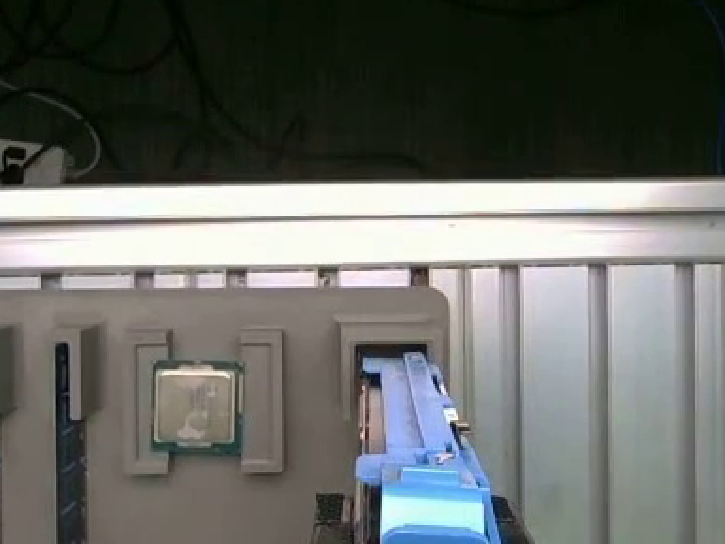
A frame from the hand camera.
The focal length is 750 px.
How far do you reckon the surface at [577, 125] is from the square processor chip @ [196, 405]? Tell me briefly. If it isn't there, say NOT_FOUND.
Just about 98.9 cm.

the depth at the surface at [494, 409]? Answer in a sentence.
Its depth is about 32.9 cm.

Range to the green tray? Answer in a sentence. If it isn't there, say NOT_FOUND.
NOT_FOUND

